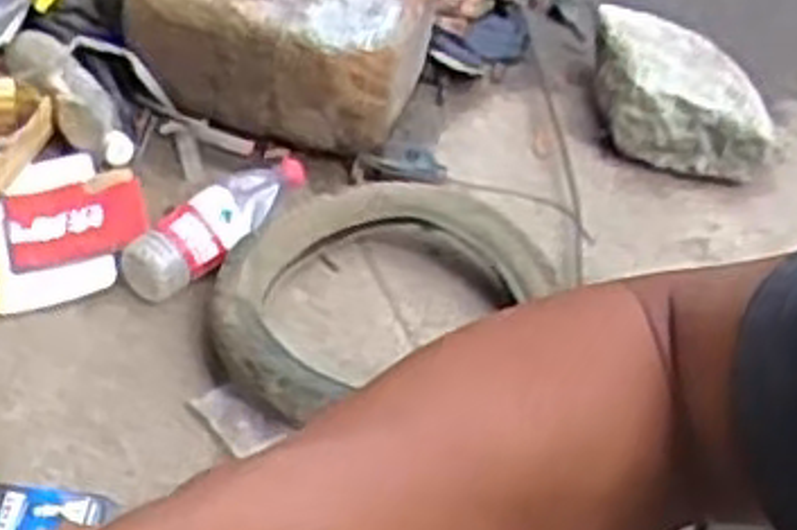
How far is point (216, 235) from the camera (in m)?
1.393
